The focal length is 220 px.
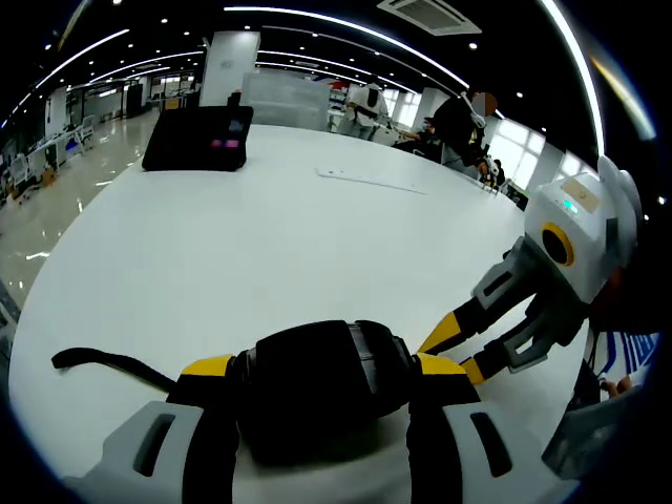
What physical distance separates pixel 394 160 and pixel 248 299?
0.82 metres

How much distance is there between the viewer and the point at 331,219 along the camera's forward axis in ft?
1.02

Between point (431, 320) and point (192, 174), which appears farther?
point (192, 174)

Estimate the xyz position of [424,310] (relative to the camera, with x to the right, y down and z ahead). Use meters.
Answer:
(0.101, 0.058, 0.219)

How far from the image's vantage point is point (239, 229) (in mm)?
249

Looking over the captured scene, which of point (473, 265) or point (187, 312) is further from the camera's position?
point (473, 265)

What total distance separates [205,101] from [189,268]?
4.64 meters

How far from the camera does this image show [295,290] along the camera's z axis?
20.1 centimetres

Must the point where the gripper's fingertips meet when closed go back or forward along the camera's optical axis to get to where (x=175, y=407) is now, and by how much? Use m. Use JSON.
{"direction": "back", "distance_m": 0.065}

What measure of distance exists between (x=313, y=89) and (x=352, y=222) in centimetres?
96.3

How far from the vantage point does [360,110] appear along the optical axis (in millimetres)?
2052

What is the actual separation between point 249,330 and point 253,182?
281mm

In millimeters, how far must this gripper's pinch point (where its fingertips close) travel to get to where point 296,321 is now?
68

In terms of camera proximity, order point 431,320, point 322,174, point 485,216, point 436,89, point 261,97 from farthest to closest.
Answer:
point 436,89 > point 261,97 > point 485,216 > point 322,174 > point 431,320

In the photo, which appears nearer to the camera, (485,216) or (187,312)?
(187,312)

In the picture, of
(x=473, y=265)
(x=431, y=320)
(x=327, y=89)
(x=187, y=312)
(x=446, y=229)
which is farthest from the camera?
(x=327, y=89)

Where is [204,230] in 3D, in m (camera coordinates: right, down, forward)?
(-0.149, -0.031, 0.232)

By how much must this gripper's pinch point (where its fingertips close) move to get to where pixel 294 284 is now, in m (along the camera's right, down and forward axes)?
(-0.037, -0.032, 0.091)

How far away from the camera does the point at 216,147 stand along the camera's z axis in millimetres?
355

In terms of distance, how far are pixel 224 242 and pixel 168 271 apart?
0.07 meters

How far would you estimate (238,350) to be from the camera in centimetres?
14.3

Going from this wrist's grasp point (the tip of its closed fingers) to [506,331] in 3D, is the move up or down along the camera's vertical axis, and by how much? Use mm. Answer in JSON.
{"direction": "down", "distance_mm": 42}

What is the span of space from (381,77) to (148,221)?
23.550 ft

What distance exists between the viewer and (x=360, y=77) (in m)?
4.85

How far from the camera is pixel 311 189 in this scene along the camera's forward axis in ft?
1.25

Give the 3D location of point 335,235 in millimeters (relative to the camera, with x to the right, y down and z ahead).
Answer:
(6, -26, 284)

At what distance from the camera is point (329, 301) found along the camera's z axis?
0.20 m
